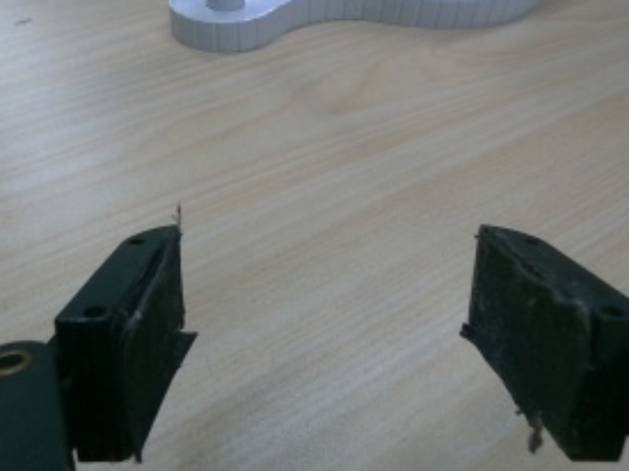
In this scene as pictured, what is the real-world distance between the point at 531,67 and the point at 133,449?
0.254 m

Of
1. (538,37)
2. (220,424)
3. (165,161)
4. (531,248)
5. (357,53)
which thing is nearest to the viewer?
(531,248)

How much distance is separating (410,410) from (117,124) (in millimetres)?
152

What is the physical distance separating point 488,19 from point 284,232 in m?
0.194

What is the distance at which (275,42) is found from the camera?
0.251 m

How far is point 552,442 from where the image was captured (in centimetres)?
12.5

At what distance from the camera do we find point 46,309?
13.6cm

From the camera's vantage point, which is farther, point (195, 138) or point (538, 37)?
point (538, 37)

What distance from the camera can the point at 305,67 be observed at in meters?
0.236

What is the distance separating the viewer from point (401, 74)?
0.782 feet

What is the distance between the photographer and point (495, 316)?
0.093 m

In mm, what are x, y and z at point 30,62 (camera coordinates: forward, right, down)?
(222, -132, -81)

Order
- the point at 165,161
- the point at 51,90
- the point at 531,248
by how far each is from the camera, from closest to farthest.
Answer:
the point at 531,248, the point at 165,161, the point at 51,90

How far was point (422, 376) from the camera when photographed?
13.4cm

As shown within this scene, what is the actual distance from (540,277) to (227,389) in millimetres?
80

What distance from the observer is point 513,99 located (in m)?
0.231

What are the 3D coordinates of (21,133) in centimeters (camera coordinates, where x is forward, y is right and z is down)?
(18.7, -11.5, -4.0)

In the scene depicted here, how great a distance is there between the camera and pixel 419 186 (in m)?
0.185

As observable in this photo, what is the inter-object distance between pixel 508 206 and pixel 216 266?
106 mm

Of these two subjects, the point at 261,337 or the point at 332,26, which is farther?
the point at 332,26

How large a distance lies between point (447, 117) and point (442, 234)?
2.78 inches

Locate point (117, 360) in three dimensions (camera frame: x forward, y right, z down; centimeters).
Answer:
(6.6, -2.7, 1.7)

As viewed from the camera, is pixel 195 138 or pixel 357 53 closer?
pixel 195 138
